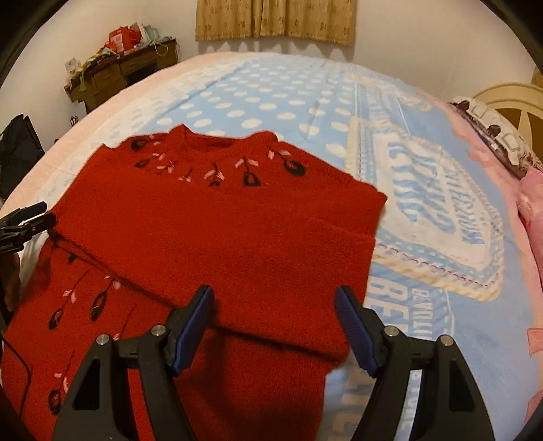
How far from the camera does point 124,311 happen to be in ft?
0.394

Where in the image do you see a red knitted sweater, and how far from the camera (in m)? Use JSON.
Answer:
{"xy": [218, 230], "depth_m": 0.156}

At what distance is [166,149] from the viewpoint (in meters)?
0.252

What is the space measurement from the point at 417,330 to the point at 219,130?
34.5 centimetres

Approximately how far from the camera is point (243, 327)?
0.115 meters

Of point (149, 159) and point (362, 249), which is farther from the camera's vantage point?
point (149, 159)

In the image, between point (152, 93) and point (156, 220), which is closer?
point (156, 220)

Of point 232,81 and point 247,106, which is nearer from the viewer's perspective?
point 247,106

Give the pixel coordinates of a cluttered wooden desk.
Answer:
(122,75)

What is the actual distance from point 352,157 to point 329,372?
0.244 meters

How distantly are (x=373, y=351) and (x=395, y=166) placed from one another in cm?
26.7

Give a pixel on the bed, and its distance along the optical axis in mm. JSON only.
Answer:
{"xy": [306, 98], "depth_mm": 364}

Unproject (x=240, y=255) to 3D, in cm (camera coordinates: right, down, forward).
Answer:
(-2.3, 1.5, 14.3)

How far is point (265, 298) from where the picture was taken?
126 millimetres

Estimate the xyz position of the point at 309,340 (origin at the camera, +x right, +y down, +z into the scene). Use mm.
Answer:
(20, 61, 109)

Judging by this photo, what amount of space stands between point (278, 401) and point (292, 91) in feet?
1.686

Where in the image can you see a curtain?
[274,19]

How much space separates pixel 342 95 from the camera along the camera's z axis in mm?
398

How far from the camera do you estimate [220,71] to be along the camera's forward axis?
516 mm

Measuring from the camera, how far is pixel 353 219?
0.177m

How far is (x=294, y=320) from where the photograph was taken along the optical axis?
117 millimetres
